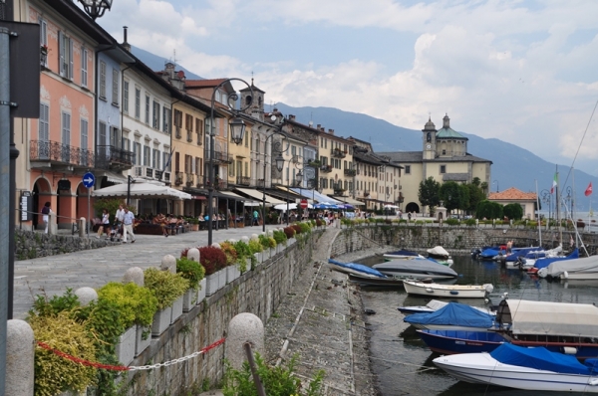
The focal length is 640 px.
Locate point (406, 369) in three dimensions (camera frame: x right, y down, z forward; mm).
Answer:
(3996, 6412, 23953)

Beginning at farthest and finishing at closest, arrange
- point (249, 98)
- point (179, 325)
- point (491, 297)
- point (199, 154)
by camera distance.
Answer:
1. point (249, 98)
2. point (199, 154)
3. point (491, 297)
4. point (179, 325)

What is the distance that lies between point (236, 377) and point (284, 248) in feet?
75.6

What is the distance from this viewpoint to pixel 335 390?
17969 millimetres

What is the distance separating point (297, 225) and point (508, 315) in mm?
15818

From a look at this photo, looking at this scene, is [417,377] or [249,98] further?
[249,98]

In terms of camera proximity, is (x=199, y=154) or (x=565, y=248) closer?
(x=199, y=154)

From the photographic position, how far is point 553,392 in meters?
21.1

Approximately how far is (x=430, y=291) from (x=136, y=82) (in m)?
23.0

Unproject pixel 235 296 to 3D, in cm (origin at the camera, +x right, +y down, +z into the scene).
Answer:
(-168, 260, 1702)

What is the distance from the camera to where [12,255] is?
5246mm

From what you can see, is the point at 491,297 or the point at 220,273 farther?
the point at 491,297

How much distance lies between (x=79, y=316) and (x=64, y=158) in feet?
75.2

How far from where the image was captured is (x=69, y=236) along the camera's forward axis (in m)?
22.9

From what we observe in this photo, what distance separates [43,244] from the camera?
20.5 m

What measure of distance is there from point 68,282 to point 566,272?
4870cm

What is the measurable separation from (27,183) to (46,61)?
5280 millimetres

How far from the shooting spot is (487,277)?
185 ft

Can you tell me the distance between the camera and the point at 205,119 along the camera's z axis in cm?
5531

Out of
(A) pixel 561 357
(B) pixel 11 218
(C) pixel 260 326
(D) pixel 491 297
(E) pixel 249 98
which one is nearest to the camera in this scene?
(B) pixel 11 218

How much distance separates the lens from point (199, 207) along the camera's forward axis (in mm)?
53406

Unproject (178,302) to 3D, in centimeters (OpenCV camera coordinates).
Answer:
(-203, 178, 1086)

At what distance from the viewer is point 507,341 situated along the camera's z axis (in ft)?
82.2
